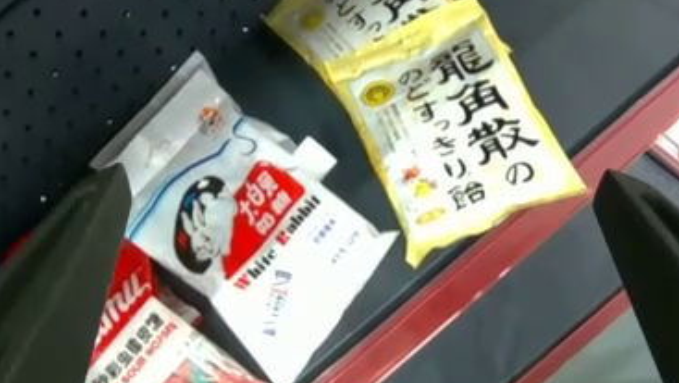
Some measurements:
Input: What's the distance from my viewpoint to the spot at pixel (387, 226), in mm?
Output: 455 millimetres.
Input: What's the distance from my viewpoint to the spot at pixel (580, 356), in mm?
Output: 839 millimetres.
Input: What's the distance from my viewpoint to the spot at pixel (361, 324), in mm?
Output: 436 millimetres.
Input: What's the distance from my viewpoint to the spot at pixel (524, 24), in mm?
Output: 513 millimetres.
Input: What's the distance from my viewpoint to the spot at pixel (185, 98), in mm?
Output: 484 millimetres.
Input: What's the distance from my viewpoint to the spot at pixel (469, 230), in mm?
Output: 426 millimetres.
